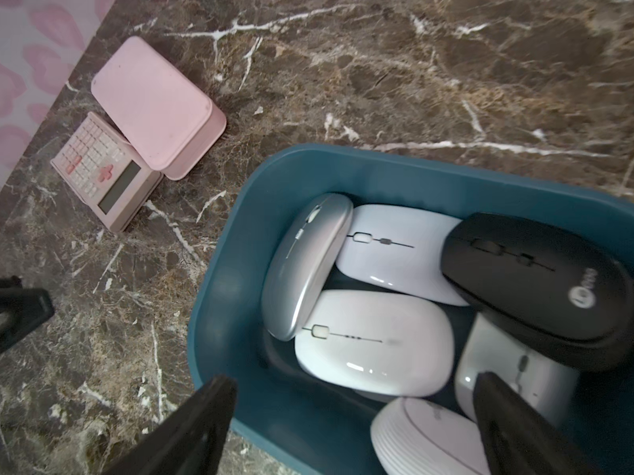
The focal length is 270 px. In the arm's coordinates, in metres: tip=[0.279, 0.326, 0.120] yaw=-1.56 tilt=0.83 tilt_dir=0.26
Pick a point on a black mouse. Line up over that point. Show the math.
Black mouse: at (540, 284)
Going straight down, the gripper lands at: (383, 368)
Gap right in the picture ≈ 0.084 m
Gap up in the picture ≈ 0.041 m
Picture right, in the arm's axes = (cos(yaw), sin(yaw)) = (cos(-1.56), sin(-1.56)) = (0.011, -1.000)
Picture up, in the arm's axes = (-sin(yaw), cos(yaw)) = (1.000, 0.011)
Move = gap right × picture right + gap up × picture up = 0.084 × (0.011, -1.000) + 0.041 × (1.000, 0.011) = (0.042, -0.084) m
New position = tip + move = (0.279, 0.326) + (0.042, -0.084) = (0.321, 0.242) m
Length of the move = √(0.042² + (-0.084)²) = 0.094 m
Lined up before moving (within 0.02 m)? 0.094 ≥ 0.02, so no
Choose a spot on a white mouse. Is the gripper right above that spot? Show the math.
White mouse: at (375, 341)
Going straight down, the gripper lands at: (383, 368)
Gap right in the picture ≈ -0.004 m
Gap up in the picture ≈ 0.014 m
Picture right, in the arm's axes = (cos(yaw), sin(yaw)) = (cos(-1.56), sin(-1.56)) = (0.011, -1.000)
Picture up, in the arm's axes = (-sin(yaw), cos(yaw)) = (1.000, 0.011)
Move = gap right × picture right + gap up × picture up = -0.004 × (0.011, -1.000) + 0.014 × (1.000, 0.011) = (0.014, 0.004) m
New position = tip + move = (0.279, 0.326) + (0.014, 0.004) = (0.293, 0.330) m
Length of the move = √(0.014² + 0.004²) = 0.015 m
Lined up (within 0.02 m)? 0.015 < 0.02, so yes
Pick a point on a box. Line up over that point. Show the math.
Box: at (383, 168)
Going straight down, the gripper lands at: (383, 368)
Gap right in the picture ≈ 0.008 m
Gap up in the picture ≈ 0.114 m
Picture right, in the arm's axes = (cos(yaw), sin(yaw)) = (cos(-1.56), sin(-1.56)) = (0.011, -1.000)
Picture up, in the arm's axes = (-sin(yaw), cos(yaw)) = (1.000, 0.011)
Move = gap right × picture right + gap up × picture up = 0.008 × (0.011, -1.000) + 0.114 × (1.000, 0.011) = (0.114, -0.007) m
New position = tip + move = (0.279, 0.326) + (0.114, -0.007) = (0.393, 0.319) m
Length of the move = √(0.114² + (-0.007)²) = 0.114 m
Lined up before moving (within 0.02 m)? 0.114 ≥ 0.02, so no
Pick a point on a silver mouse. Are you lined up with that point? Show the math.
Silver mouse: at (306, 263)
Going straight down, the gripper lands at: (383, 368)
Gap right in the picture ≈ -0.052 m
Gap up in the picture ≈ 0.063 m
Picture right, in the arm's axes = (cos(yaw), sin(yaw)) = (cos(-1.56), sin(-1.56)) = (0.011, -1.000)
Picture up, in the arm's axes = (-sin(yaw), cos(yaw)) = (1.000, 0.011)
Move = gap right × picture right + gap up × picture up = -0.052 × (0.011, -1.000) + 0.063 × (1.000, 0.011) = (0.062, 0.053) m
New position = tip + move = (0.279, 0.326) + (0.062, 0.053) = (0.341, 0.379) m
Length of the move = √(0.062² + 0.053²) = 0.082 m
Lined up (within 0.02 m)? 0.082 ≥ 0.02, so no
